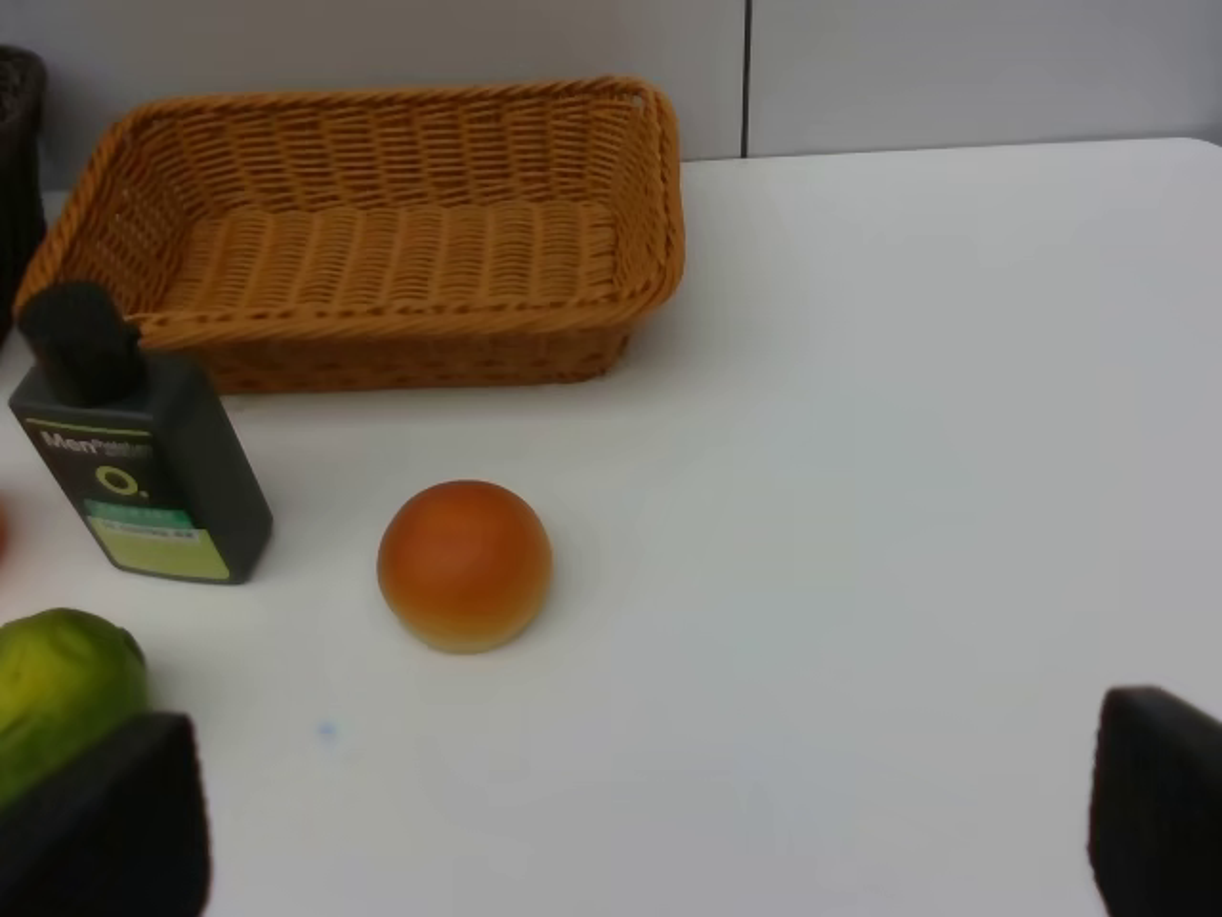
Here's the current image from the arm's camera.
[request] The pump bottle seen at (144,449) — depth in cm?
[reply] 40.8 centimetres
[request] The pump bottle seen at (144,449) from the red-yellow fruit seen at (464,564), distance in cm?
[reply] 11.9 centimetres
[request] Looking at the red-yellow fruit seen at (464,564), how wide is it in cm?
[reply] 6.5 centimetres
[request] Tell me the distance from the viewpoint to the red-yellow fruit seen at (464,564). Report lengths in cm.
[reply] 41.8 centimetres
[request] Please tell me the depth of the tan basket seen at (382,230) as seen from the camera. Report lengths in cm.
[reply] 63.3 centimetres
